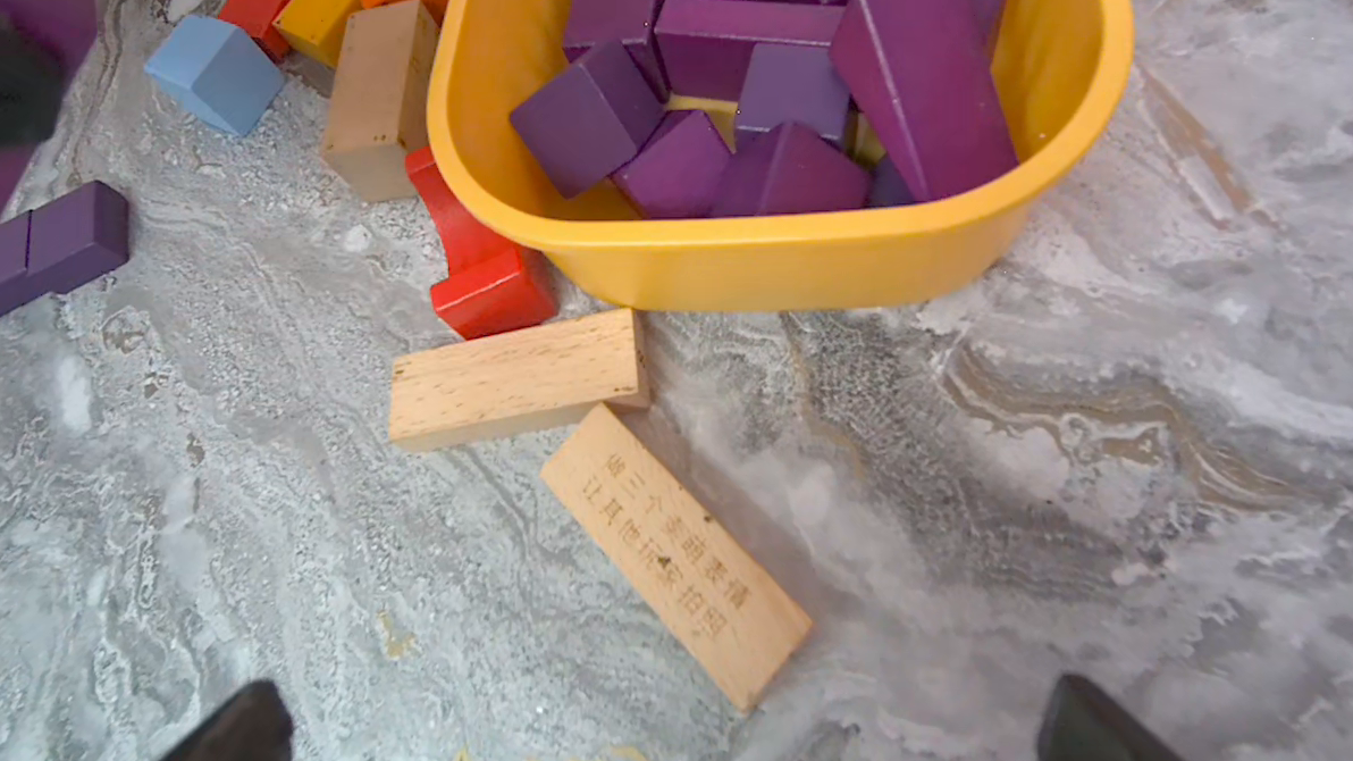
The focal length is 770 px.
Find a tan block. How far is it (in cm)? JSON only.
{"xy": [375, 118], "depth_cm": 25.2}
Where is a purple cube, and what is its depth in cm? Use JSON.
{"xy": [587, 118], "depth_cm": 21.8}
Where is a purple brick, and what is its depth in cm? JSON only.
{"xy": [913, 61], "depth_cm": 19.1}
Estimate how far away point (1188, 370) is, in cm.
19.0
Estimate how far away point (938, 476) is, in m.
0.194
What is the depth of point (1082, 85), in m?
0.162
